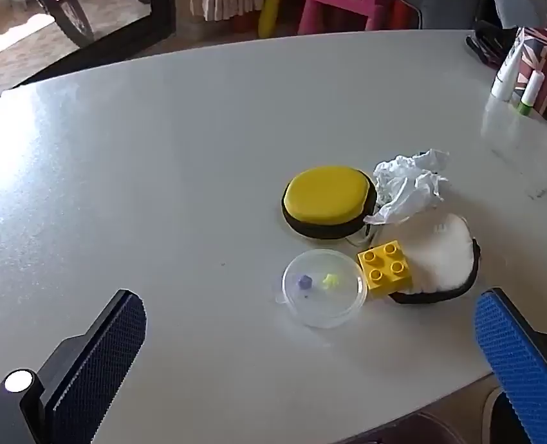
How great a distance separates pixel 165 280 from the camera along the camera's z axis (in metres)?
0.309

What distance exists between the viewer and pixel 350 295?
11.52 inches

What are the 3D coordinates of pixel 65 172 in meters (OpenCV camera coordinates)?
(-0.226, -0.048, 0.386)

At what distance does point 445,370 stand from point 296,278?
135 mm

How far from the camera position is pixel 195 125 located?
17.05 inches

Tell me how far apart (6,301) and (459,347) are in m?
0.375

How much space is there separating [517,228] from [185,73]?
1.486 feet

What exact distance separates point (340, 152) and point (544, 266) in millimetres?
239

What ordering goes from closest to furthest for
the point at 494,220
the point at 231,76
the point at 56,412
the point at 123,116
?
the point at 56,412 < the point at 494,220 < the point at 123,116 < the point at 231,76

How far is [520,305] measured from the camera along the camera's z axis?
28.6 centimetres

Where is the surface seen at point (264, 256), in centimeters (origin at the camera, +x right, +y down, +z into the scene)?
(-0.8, 2.8, 32.4)

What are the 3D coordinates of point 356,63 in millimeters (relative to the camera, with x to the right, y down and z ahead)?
(118, -228, 529)

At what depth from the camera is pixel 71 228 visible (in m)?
0.339

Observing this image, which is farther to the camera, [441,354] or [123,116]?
[123,116]

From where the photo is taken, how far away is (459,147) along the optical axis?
0.414m

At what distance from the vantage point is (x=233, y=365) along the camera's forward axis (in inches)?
10.51

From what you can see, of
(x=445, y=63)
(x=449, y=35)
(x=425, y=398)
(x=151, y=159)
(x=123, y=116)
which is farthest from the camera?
(x=449, y=35)

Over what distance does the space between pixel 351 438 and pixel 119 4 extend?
2.254 metres

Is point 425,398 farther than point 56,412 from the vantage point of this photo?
Yes

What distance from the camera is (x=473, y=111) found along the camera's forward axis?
0.462 m

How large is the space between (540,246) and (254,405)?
300 mm

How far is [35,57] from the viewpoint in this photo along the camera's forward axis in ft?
4.784

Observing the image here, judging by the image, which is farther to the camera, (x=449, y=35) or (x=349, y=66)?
(x=449, y=35)
